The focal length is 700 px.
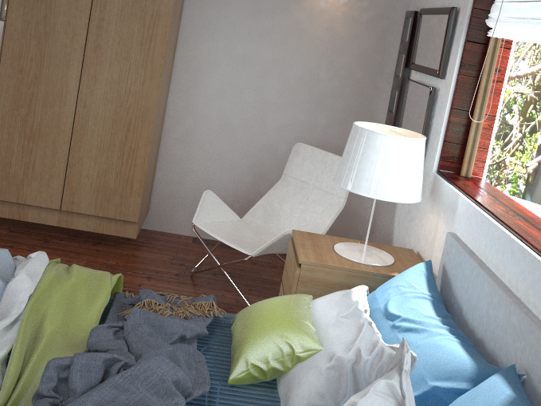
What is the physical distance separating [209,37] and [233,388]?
8.48 feet

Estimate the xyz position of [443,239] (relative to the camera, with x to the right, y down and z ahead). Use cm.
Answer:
(77, 16, 313)

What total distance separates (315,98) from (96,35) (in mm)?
1462

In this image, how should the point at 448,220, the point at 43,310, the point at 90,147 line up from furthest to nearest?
1. the point at 90,147
2. the point at 448,220
3. the point at 43,310

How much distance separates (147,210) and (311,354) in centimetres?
240

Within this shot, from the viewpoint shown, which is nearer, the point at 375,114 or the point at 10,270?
the point at 10,270

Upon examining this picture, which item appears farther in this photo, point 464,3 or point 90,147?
point 90,147

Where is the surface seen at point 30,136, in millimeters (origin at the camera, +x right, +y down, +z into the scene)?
(-1329, -368, 3859)

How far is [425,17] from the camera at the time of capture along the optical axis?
3798 mm

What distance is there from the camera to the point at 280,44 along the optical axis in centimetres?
436

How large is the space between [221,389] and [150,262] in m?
1.87

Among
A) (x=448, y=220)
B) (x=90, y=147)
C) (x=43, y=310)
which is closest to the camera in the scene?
(x=43, y=310)

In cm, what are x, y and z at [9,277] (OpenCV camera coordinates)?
(-99, 28, 273)

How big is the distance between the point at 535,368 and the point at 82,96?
8.89ft

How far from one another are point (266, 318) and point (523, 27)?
1549mm

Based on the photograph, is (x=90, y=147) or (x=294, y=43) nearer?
(x=90, y=147)

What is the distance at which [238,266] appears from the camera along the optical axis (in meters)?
4.29

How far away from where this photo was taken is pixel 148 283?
380 cm

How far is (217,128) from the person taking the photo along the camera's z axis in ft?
14.7

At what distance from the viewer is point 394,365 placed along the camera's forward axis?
2070 mm

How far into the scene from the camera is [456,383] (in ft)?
7.21

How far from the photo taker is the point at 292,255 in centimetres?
322

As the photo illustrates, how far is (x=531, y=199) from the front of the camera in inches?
104
